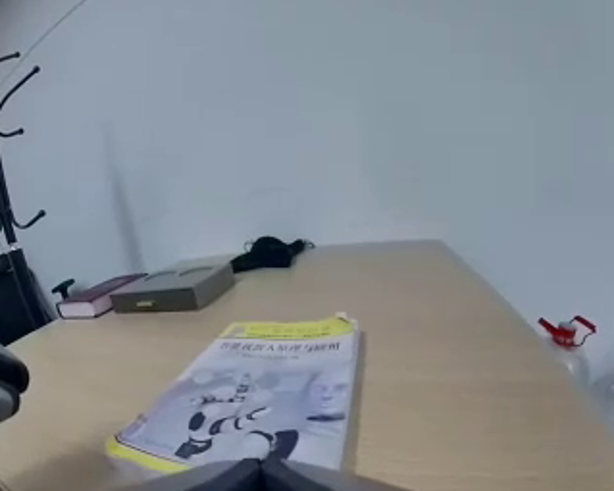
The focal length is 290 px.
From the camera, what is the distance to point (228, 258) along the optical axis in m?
1.021

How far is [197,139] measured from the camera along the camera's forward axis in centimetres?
105.7

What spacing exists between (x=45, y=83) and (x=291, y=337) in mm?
1855

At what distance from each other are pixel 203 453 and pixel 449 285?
0.493 meters

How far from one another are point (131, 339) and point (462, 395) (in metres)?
0.474

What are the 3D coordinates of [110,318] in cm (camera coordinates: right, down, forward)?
(-42.5, 14.2, 53.0)

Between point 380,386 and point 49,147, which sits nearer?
point 380,386

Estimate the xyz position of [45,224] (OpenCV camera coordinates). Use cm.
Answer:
(-148.1, -21.0, 131.7)

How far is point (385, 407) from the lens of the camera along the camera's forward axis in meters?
0.225

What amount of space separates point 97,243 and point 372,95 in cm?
136.0

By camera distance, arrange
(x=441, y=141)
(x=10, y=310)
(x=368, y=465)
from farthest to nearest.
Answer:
(x=10, y=310) → (x=441, y=141) → (x=368, y=465)

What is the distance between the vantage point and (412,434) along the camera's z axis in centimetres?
19.1

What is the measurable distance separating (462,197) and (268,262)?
25.21 inches

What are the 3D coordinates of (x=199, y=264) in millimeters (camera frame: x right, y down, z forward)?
(-386, 60, 1007)

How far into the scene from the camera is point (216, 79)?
998 millimetres

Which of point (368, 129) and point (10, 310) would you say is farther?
point (10, 310)

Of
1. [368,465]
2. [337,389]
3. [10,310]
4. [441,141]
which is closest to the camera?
[368,465]

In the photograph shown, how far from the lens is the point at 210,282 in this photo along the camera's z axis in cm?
57.9

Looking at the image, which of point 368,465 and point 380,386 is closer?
point 368,465

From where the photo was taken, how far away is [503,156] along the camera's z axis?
2.812 feet

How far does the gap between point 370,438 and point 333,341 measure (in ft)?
0.438

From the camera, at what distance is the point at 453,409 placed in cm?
21.3

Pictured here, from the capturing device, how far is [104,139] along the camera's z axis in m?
1.138
